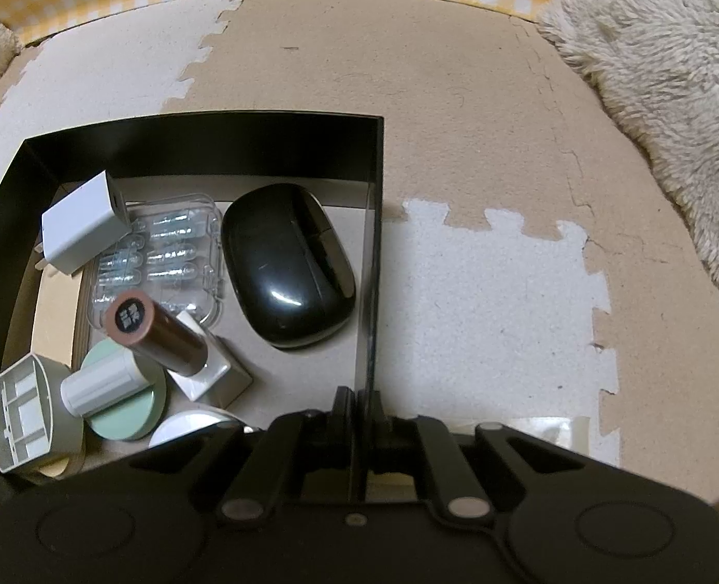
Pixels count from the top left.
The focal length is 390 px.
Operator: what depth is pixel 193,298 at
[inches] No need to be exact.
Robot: approx. 7 inches
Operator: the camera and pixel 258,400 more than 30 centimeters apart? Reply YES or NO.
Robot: NO
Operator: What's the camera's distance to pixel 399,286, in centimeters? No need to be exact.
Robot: approx. 19 centimeters
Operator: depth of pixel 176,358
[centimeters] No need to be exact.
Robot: approx. 11 centimeters
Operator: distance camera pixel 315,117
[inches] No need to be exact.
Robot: approx. 6 inches
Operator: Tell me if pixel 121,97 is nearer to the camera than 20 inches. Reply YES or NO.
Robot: YES
